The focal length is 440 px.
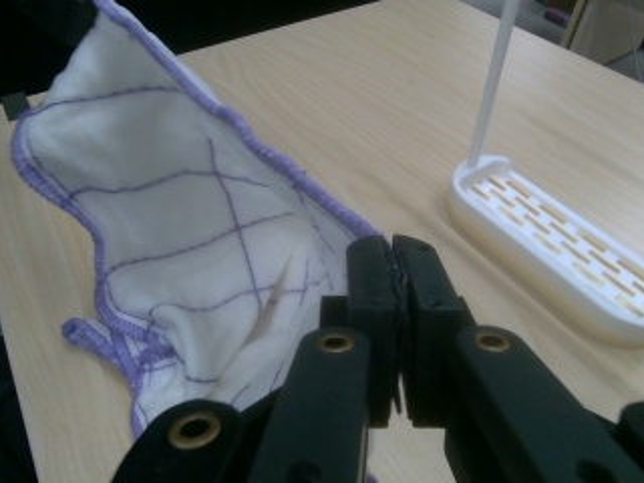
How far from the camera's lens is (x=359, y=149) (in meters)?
0.374

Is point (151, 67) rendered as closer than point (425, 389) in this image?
No

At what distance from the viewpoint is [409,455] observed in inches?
8.40

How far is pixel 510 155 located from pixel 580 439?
35.6 centimetres

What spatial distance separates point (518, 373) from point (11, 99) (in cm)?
51.7

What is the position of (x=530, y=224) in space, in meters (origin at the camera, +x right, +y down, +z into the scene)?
(0.145, -0.012, 0.297)

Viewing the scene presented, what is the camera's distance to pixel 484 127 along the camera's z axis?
0.291 m

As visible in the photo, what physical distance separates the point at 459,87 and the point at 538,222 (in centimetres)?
20.2

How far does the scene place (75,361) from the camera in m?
0.253

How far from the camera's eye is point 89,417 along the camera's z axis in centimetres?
23.1

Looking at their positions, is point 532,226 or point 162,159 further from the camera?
point 532,226

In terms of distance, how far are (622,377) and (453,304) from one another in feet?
0.739

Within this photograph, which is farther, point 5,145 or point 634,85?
point 634,85

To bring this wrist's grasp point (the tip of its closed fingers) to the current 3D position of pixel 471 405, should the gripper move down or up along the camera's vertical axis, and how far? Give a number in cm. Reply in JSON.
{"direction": "down", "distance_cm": 1.7}

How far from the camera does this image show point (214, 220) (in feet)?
0.619

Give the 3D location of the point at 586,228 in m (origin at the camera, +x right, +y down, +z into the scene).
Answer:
(0.181, -0.009, 0.289)

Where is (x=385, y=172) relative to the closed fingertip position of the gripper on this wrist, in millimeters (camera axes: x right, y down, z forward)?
(37, -63, 243)

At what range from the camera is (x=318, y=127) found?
1.301 ft

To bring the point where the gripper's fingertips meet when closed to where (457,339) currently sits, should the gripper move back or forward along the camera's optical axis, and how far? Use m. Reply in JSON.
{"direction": "back", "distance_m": 0.042}

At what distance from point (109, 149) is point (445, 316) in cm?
16.2

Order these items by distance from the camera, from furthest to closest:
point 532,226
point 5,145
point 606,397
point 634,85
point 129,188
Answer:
point 634,85 → point 5,145 → point 532,226 → point 606,397 → point 129,188

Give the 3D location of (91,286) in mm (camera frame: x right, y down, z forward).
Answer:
(-147, 29, 286)

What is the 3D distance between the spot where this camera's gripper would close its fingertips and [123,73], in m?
0.129

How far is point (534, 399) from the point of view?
0.182 ft

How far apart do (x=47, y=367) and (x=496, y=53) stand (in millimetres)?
313

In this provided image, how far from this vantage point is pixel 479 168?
1.038 ft

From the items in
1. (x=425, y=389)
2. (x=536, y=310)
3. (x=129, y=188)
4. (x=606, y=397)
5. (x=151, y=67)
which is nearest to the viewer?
(x=425, y=389)
